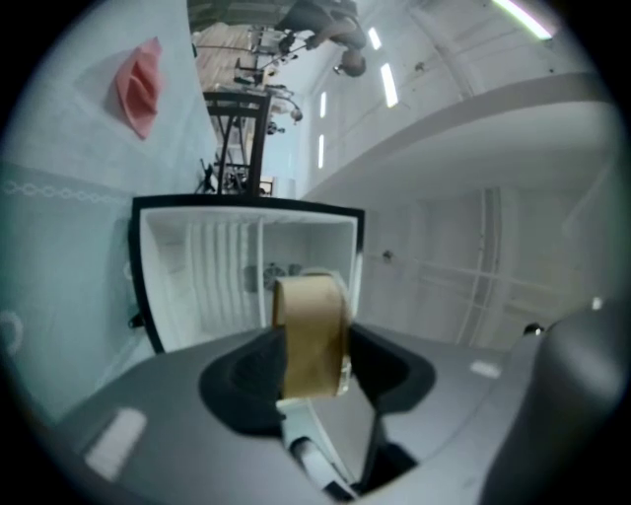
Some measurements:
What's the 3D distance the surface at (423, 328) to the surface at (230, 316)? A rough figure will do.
~287 cm
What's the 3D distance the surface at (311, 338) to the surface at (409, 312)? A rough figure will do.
~297 cm
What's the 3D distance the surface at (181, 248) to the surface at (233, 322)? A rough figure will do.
~27 cm
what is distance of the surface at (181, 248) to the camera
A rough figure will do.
~30 cm
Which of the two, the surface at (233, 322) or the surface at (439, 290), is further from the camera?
The surface at (439, 290)
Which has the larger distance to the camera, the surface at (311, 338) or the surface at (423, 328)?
The surface at (423, 328)
